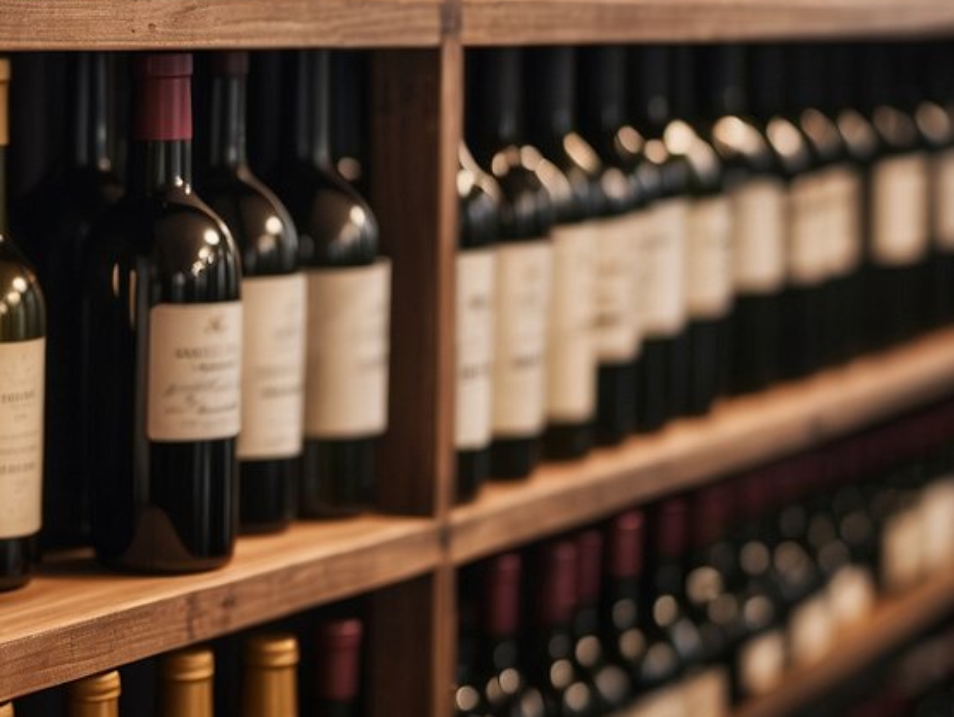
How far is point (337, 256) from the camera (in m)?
1.525
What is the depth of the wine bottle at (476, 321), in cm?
163.1
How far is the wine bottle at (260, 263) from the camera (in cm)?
144.4
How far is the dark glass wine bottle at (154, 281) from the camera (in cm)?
134.9
